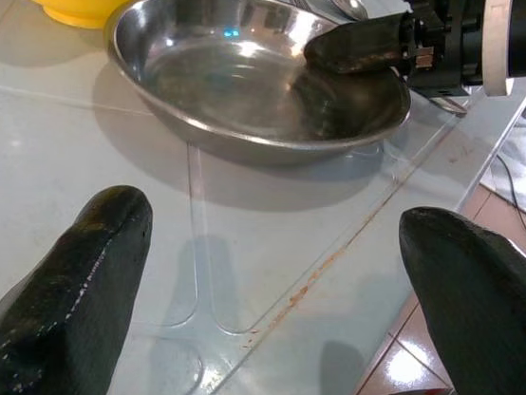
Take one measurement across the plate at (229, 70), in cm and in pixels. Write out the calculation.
Actual size ≈ 14.8 cm
Opposite edges: (113, 25), (392, 133)
Apparent size = √((392 − 113)² + (133 − 25)²) = 299 px
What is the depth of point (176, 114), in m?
0.163
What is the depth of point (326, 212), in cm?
17.3
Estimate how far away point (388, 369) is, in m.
0.872
